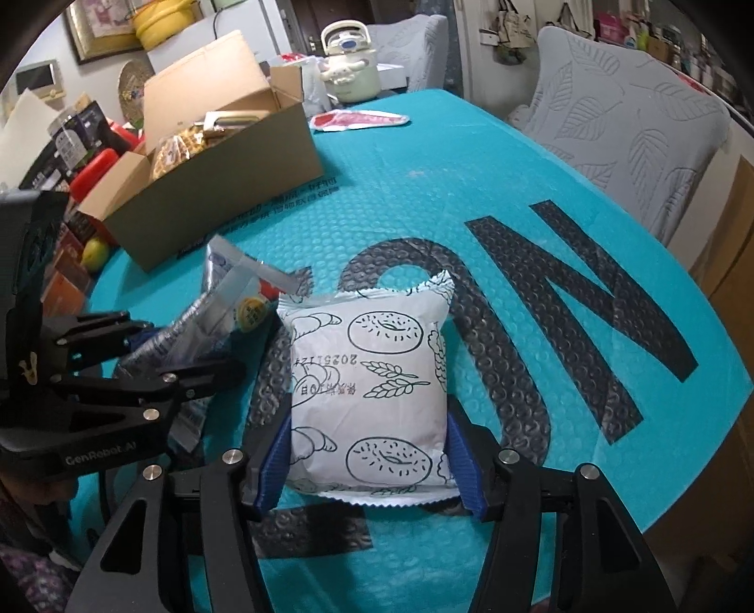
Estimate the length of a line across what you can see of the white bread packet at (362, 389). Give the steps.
Real size ≈ 5.6 cm
Opposite edges: (291, 393), (447, 386)
Size in the image = √((447 - 291)² + (393 - 386)²) = 156 px
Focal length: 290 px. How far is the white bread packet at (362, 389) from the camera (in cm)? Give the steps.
Distance from the camera = focal length · real size / size in the image = 290 · 5.6 / 156 = 10.4 cm
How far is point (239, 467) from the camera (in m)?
0.07
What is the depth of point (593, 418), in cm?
10.0
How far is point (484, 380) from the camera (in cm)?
12.9
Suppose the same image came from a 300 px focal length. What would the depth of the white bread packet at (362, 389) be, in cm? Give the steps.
Distance from the camera = focal length · real size / size in the image = 300 · 5.6 / 156 = 10.8 cm
